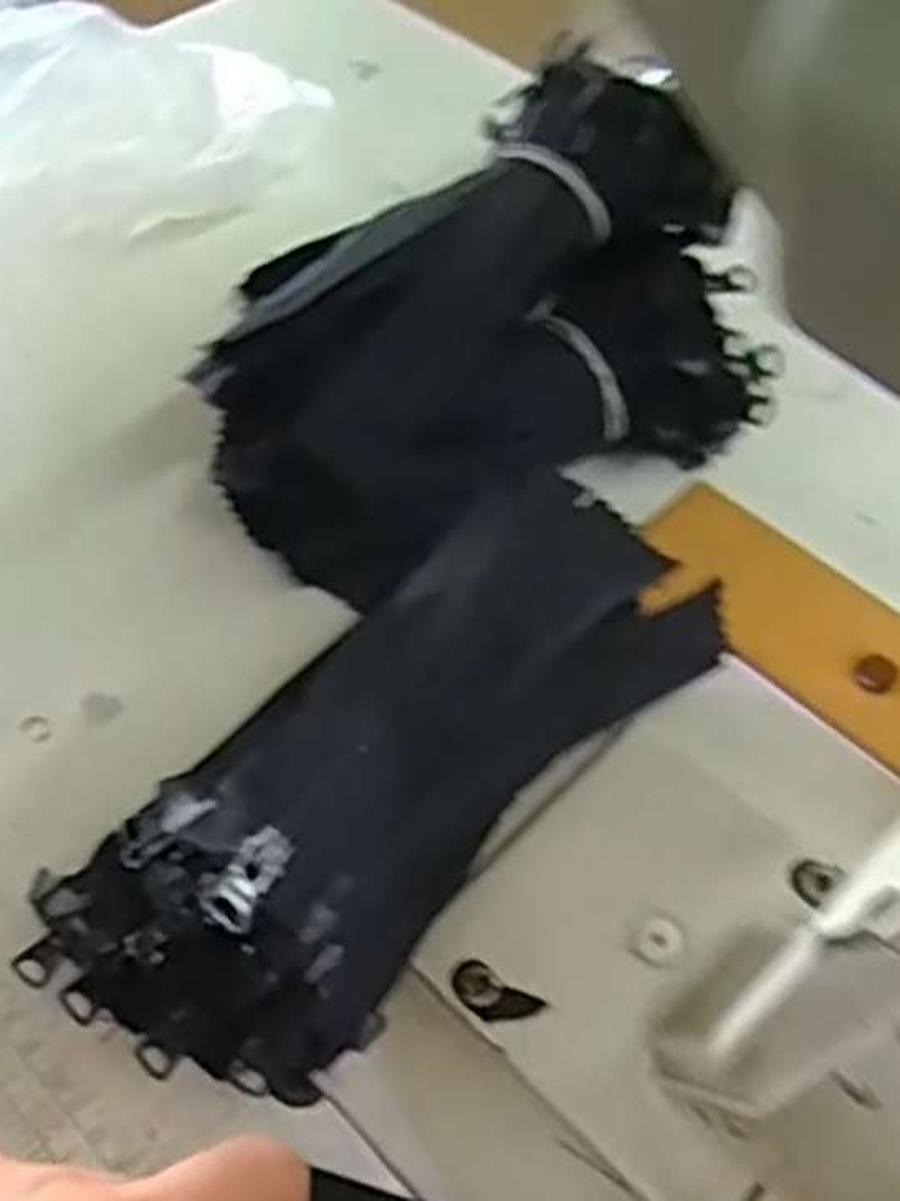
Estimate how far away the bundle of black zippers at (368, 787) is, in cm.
35.3
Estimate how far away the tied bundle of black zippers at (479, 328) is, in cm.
43.5
